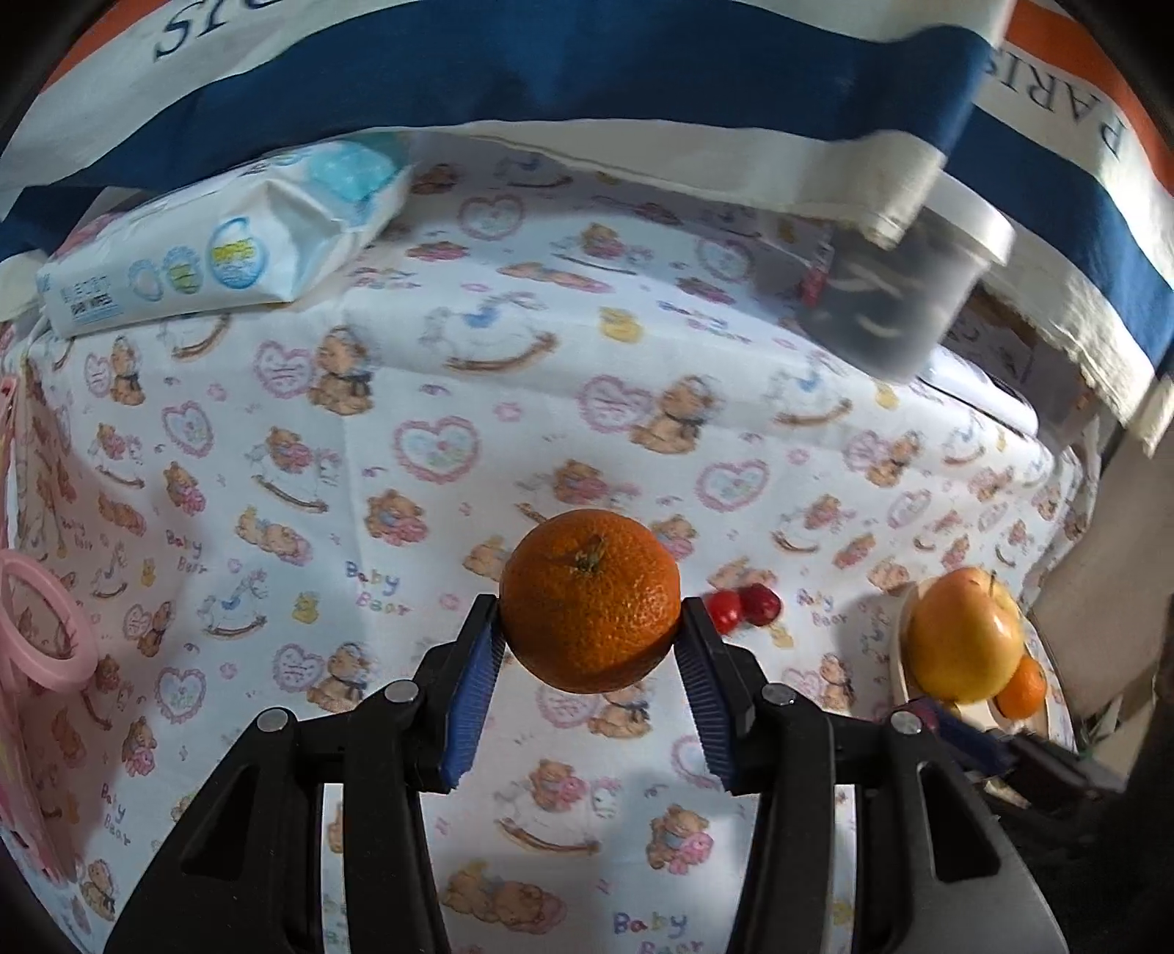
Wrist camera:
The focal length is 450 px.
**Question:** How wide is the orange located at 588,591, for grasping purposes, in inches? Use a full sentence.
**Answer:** A grasp on the orange located at 588,591 requires a jaw opening of about 1.8in.

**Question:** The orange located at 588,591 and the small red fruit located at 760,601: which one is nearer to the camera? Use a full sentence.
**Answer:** Comparing how far the orange located at 588,591 and the small red fruit located at 760,601 are from the camera, the nearer is the orange.

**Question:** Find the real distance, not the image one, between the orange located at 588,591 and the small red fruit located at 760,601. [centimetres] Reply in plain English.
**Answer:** Straight-line distance, the orange located at 588,591 to the small red fruit located at 760,601: 16.4cm.

